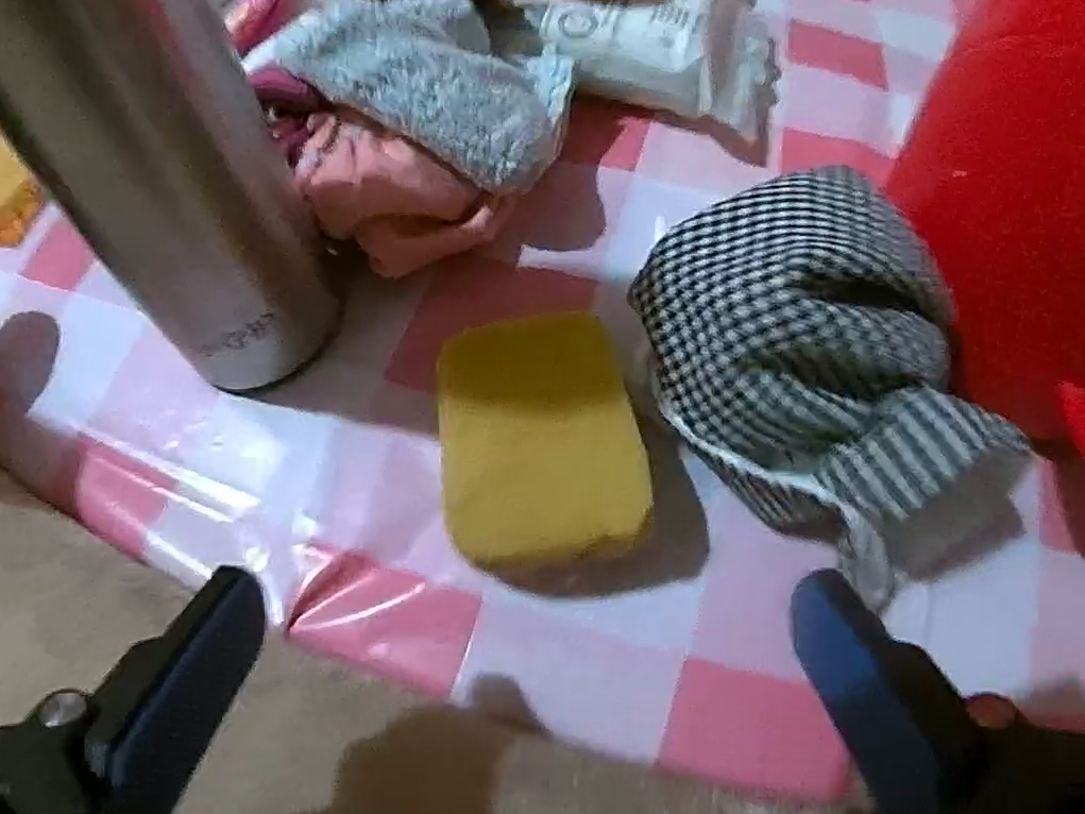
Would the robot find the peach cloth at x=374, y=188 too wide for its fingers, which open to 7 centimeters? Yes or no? no
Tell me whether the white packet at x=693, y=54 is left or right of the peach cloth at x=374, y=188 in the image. right
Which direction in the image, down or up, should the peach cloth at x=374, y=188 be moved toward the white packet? up
